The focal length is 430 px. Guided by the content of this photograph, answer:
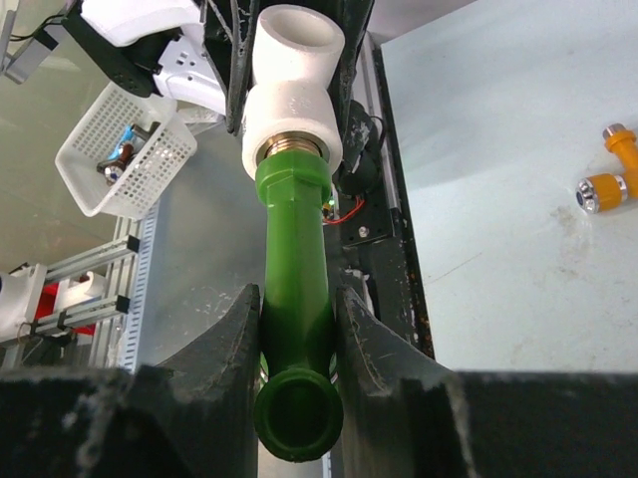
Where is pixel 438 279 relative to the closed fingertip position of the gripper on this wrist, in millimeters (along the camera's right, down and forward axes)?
(147, 30, 365)

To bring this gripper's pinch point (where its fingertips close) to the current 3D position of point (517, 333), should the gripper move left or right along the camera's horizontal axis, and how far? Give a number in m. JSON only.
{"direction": "right", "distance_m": 0.212}

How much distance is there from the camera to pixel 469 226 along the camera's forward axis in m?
0.52

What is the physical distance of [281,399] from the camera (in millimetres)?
105

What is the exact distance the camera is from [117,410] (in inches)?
1.48

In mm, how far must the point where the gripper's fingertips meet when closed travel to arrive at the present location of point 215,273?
564

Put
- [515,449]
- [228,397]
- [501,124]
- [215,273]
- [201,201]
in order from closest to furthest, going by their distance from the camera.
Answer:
[515,449] < [228,397] < [501,124] < [215,273] < [201,201]

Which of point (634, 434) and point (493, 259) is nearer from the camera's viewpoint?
point (634, 434)

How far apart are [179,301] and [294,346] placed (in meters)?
0.63

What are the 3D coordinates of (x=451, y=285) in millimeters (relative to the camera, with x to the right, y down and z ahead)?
(153, 54, 504)

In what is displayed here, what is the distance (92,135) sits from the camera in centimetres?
96.1

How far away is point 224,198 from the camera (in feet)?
2.47

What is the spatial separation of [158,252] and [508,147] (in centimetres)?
60.2

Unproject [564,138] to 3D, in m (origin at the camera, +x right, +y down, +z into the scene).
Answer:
(0.287, -0.117, 0.511)

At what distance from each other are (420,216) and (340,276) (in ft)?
0.42

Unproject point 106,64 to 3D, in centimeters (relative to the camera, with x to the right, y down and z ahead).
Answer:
(-24.0, -19.7, 47.1)

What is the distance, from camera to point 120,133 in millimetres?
978

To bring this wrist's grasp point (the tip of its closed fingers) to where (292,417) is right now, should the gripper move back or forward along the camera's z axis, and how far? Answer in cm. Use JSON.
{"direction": "back", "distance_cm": 4.5}

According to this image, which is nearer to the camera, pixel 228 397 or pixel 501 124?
pixel 228 397

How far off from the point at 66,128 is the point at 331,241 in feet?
3.73

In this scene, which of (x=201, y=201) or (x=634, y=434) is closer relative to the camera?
(x=634, y=434)

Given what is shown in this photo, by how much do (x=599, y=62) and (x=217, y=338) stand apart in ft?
2.02

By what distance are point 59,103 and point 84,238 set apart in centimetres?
66.1

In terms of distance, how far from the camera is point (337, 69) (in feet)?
0.57

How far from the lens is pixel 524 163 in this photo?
52.2cm

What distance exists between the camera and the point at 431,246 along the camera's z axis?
53.6cm

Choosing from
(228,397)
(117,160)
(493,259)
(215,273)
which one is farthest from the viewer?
(117,160)
